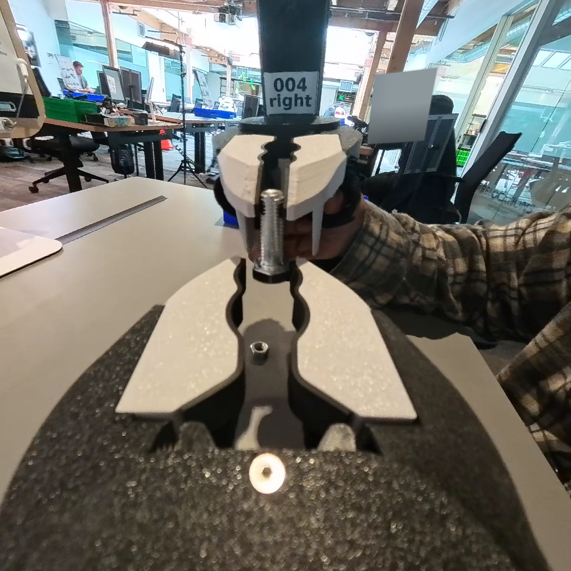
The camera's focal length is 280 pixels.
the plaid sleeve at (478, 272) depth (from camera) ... 0.35 metres
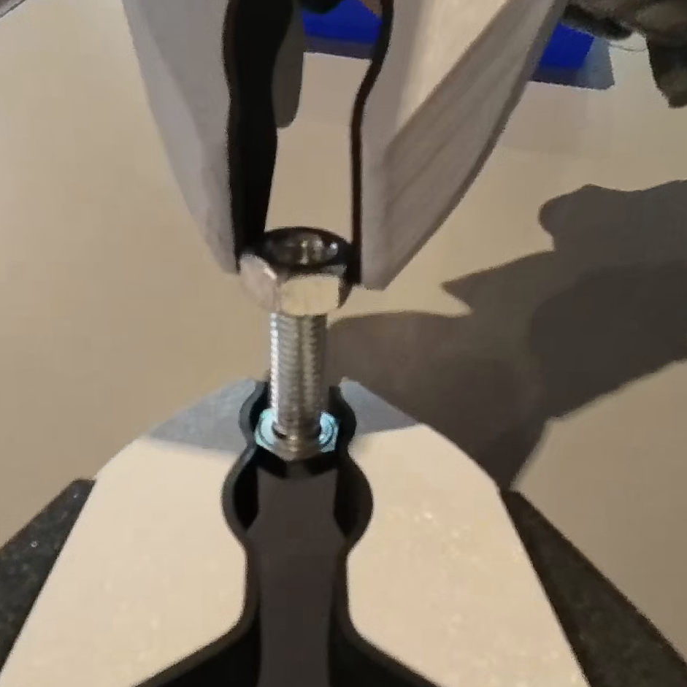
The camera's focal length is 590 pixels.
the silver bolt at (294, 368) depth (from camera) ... 0.10 metres
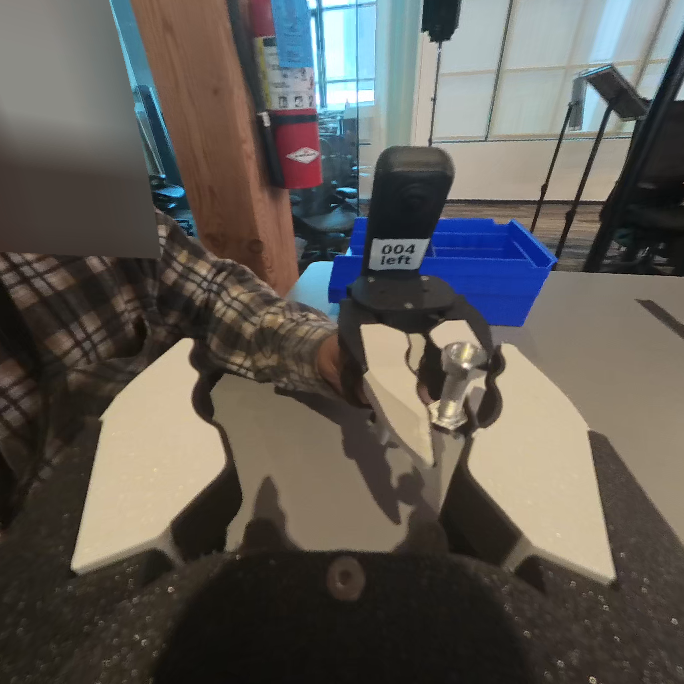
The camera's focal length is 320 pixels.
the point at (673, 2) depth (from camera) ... 3.48 metres
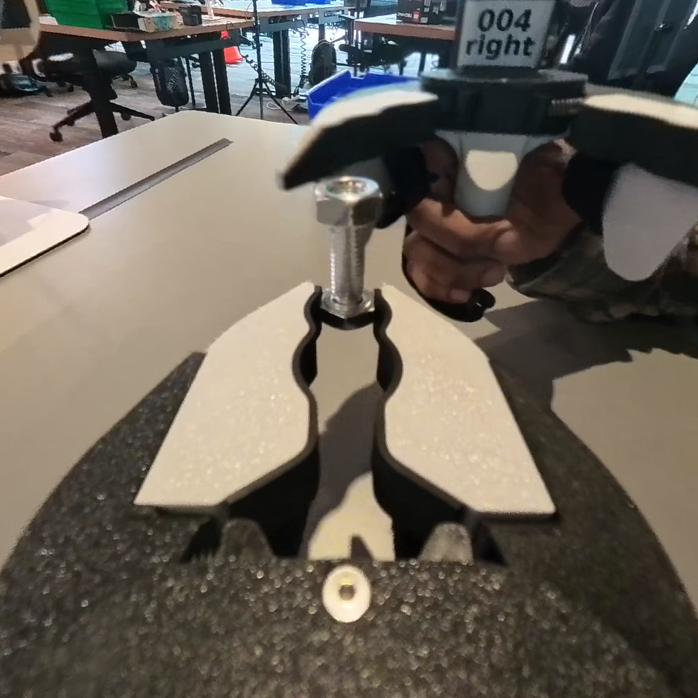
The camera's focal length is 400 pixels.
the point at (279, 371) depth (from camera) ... 0.09 metres
